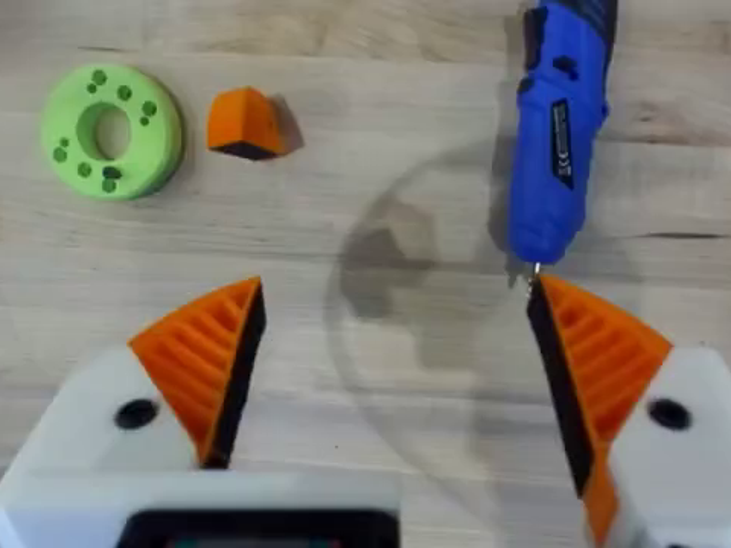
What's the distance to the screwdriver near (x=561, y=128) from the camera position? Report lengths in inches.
12.4

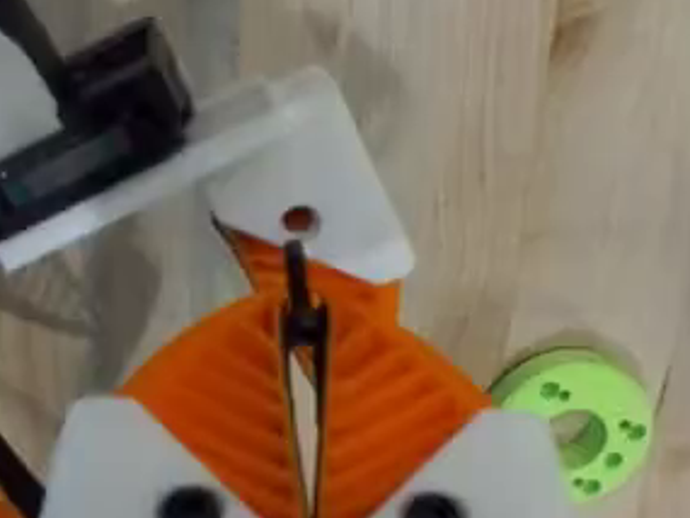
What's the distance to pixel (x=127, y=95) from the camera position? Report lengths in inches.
7.4

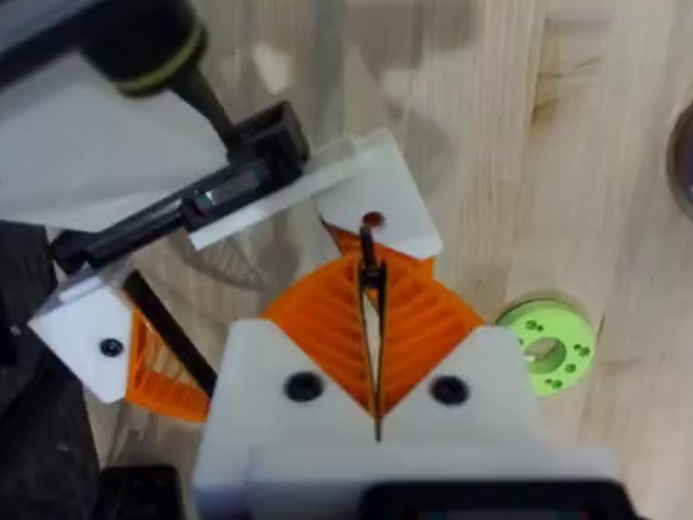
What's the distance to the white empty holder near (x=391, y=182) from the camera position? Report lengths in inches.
8.2

